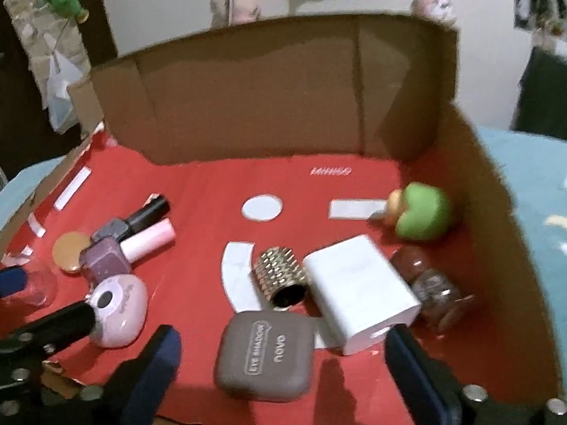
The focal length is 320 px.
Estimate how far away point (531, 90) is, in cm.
85.6
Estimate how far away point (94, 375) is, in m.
0.166
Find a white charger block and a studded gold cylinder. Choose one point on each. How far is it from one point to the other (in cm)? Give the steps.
White charger block: pixel (359, 295), depth ≈ 16.0 cm
Studded gold cylinder: pixel (280, 276), depth ≈ 17.7 cm
Gap in the image plane ≈ 4.1 cm
Depth gap = 17.7 − 16.0 = 1.7 cm
Straight-line distance = √(gap in the image plane² + depth gap²) = √(4.1² + 1.7²) = 4.4 cm
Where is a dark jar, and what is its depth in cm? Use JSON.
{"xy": [433, 295], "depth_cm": 15.4}
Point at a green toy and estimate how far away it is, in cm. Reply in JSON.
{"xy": [421, 210], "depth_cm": 19.0}
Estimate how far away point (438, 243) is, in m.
0.199
